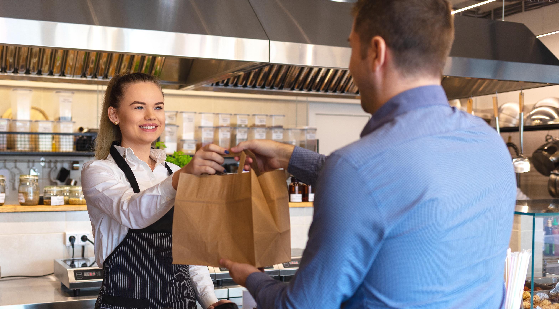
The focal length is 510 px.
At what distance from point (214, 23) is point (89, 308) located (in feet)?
4.57

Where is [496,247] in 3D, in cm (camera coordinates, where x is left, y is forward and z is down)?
(-34, 81, 15)

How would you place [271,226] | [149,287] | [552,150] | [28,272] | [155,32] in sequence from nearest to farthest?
[271,226], [149,287], [155,32], [28,272], [552,150]

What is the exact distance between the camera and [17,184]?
14.1 feet

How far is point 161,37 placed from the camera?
204cm

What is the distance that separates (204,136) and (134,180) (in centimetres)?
284

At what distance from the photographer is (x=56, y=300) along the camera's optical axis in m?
2.24

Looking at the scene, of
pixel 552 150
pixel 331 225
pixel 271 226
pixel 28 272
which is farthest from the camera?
pixel 552 150

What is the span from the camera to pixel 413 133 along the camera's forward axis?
2.42 feet

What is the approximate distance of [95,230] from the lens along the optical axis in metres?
1.57

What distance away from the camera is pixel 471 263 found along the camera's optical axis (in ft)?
2.54

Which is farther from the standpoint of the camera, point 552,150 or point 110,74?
point 552,150

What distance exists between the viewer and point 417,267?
0.73 meters

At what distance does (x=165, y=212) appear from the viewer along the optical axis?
124 cm

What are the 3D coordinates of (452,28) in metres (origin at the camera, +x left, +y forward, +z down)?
(-0.28, 0.83, -0.20)

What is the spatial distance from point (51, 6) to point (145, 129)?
72 centimetres

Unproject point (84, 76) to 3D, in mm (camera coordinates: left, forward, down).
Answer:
(1130, 2923, -451)

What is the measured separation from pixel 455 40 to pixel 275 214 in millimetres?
2278

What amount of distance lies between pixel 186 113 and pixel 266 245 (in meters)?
3.51

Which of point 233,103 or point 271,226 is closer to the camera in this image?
point 271,226

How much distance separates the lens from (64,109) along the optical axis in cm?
412

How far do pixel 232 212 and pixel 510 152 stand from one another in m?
5.58

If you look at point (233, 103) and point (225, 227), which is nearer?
point (225, 227)
